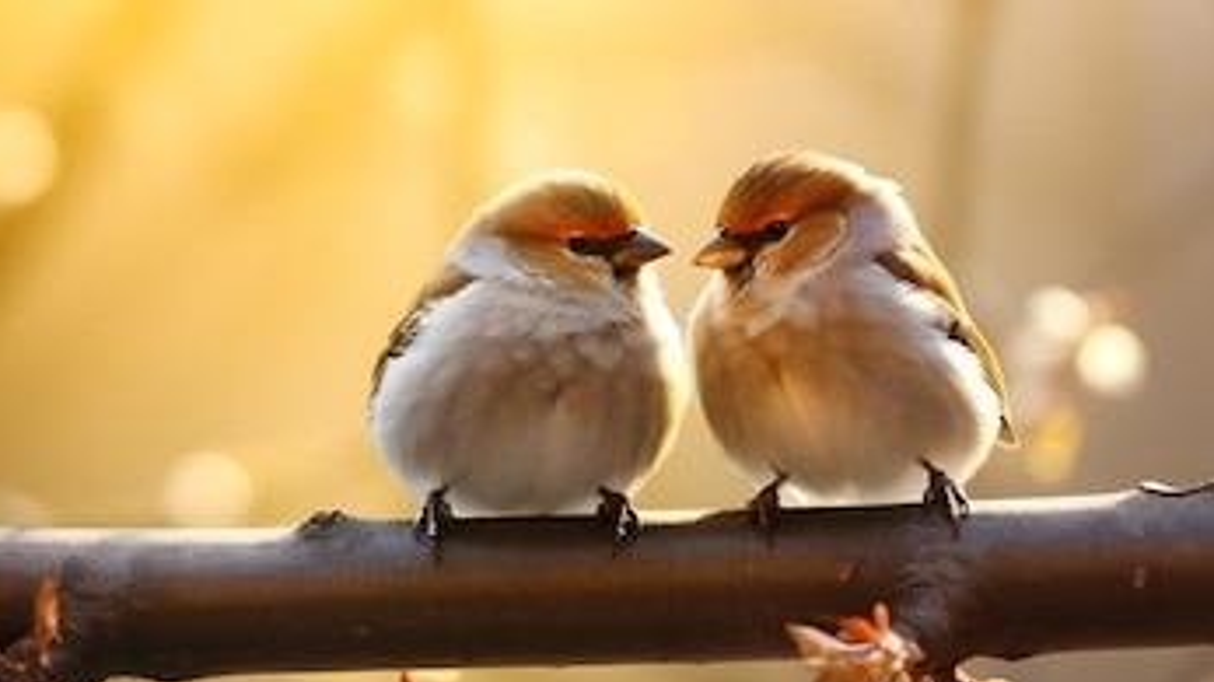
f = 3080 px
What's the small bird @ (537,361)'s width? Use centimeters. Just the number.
7.5
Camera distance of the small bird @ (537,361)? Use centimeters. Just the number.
80.3
